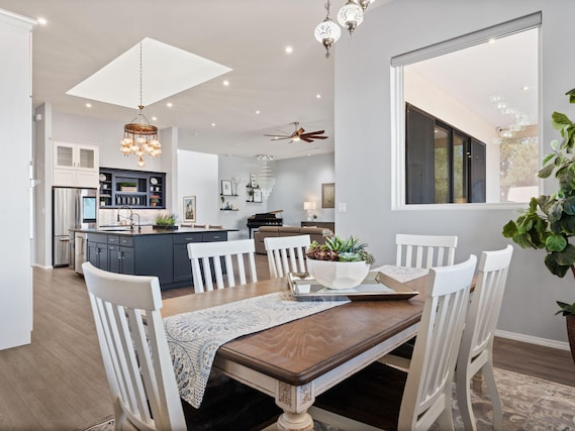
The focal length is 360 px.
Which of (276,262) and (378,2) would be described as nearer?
(276,262)

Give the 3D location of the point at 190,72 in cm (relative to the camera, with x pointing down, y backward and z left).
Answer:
(-226, -570, 152)

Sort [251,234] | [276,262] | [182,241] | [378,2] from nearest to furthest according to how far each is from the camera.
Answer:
[276,262]
[378,2]
[182,241]
[251,234]

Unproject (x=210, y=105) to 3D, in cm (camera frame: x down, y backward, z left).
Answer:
(-210, -687, 146)

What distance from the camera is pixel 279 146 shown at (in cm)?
1095

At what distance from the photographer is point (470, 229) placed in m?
3.15

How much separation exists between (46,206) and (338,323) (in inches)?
298

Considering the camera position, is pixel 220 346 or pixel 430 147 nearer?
pixel 220 346

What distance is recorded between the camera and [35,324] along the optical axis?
143 inches

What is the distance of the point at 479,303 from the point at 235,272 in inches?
240

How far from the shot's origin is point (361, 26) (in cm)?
387

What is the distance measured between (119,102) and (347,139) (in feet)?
16.5

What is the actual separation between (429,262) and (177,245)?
3.96 m

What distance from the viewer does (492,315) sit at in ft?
5.22

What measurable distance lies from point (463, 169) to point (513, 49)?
128cm

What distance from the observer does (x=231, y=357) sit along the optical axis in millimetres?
983

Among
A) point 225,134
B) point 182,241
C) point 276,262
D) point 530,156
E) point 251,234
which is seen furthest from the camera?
point 251,234

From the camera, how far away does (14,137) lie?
122 inches

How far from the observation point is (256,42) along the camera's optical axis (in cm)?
436

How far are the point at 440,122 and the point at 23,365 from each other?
456cm

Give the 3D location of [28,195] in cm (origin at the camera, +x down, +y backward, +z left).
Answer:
(-18, -320, 225)

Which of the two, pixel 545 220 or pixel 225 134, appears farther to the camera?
pixel 225 134

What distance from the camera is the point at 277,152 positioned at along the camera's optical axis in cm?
1203
